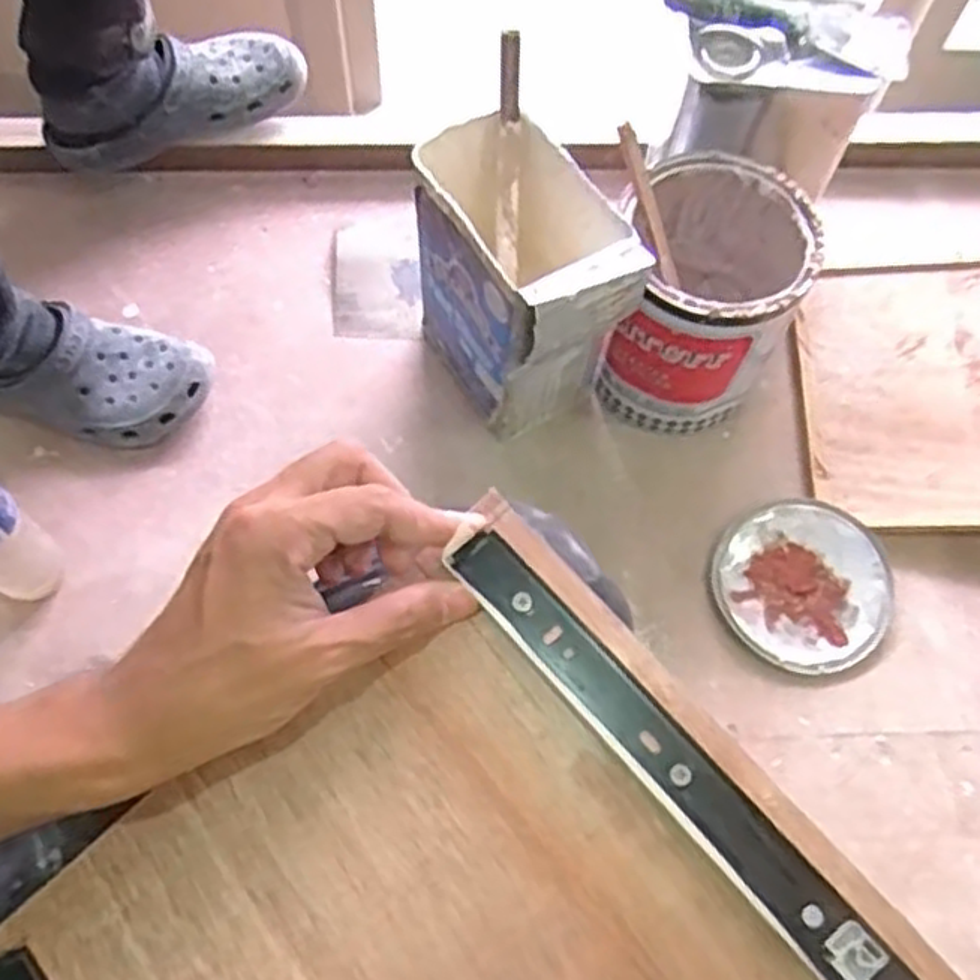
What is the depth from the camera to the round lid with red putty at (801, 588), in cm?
85.5
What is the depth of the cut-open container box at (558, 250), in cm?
83.3
